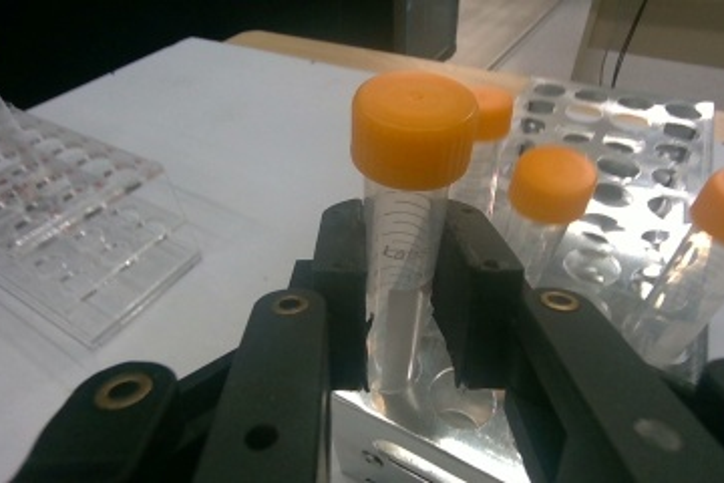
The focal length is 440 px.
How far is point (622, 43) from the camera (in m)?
1.33
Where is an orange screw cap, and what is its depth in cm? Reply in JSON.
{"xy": [554, 184], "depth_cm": 11.1}
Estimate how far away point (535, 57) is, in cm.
225.4
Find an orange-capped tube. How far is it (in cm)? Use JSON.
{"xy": [413, 105], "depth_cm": 5.9}
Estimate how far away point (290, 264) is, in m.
0.27
